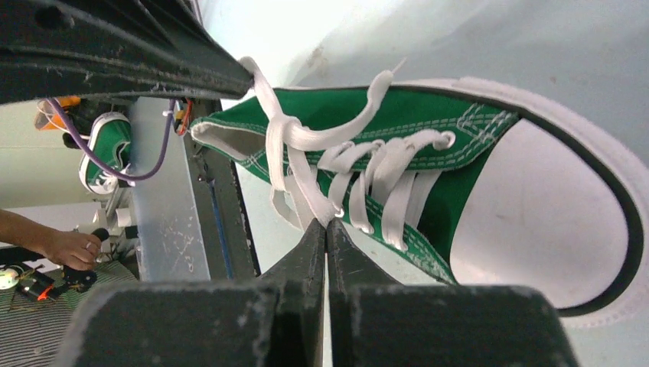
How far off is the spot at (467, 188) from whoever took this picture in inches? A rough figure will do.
5 inches
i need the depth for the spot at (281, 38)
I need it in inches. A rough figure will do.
11 inches
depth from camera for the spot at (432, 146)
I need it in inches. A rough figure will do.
5 inches
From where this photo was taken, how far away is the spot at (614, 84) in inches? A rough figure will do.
5 inches
